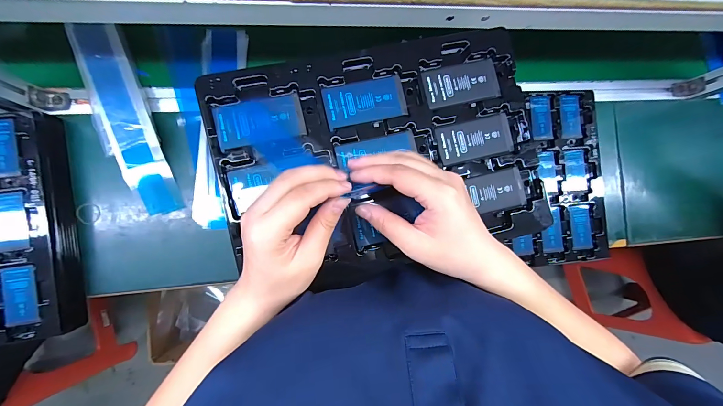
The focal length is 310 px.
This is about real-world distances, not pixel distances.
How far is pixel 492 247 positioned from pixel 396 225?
3.36 inches

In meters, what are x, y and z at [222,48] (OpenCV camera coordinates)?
(-0.239, -0.264, 0.529)

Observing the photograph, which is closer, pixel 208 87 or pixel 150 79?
pixel 208 87

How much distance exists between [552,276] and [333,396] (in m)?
1.439

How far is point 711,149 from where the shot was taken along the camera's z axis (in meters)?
0.652

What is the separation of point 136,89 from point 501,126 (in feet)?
1.791

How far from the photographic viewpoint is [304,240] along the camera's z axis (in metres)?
0.243

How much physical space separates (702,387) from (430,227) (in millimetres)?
243

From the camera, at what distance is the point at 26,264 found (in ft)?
1.475

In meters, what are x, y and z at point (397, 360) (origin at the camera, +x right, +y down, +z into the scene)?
(0.021, 0.093, 0.181)

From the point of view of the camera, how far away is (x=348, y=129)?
318 millimetres

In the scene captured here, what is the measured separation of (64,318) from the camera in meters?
0.456

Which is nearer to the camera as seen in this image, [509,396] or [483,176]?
[509,396]

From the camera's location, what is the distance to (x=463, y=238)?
23.7 cm

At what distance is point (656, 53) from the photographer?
0.751 metres

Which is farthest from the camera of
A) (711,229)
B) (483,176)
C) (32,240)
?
(711,229)

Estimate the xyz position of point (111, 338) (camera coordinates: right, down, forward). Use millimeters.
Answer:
(-826, 450, 1022)

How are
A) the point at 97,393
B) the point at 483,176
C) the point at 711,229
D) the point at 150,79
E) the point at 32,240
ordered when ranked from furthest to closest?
the point at 97,393, the point at 711,229, the point at 150,79, the point at 32,240, the point at 483,176

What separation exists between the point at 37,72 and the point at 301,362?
0.658 m

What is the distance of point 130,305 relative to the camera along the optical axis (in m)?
1.057

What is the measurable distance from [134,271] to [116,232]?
0.227 feet

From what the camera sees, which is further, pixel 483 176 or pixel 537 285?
pixel 483 176

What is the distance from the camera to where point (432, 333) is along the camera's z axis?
0.194 m
